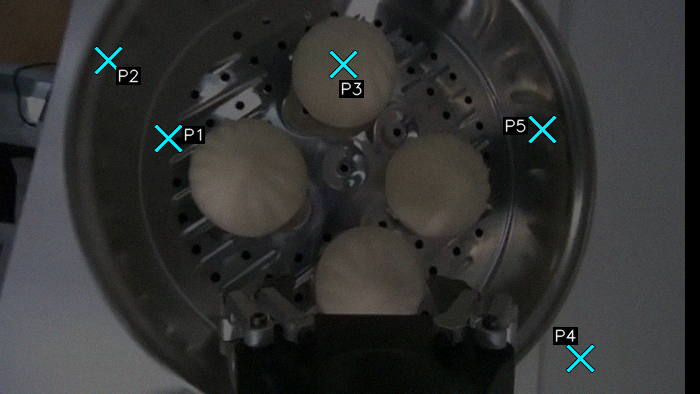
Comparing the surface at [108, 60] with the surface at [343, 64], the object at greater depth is the surface at [343, 64].
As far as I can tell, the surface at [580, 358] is 43 centimetres from the camera.
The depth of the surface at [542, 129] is 24 centimetres.
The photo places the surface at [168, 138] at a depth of 24 centimetres.
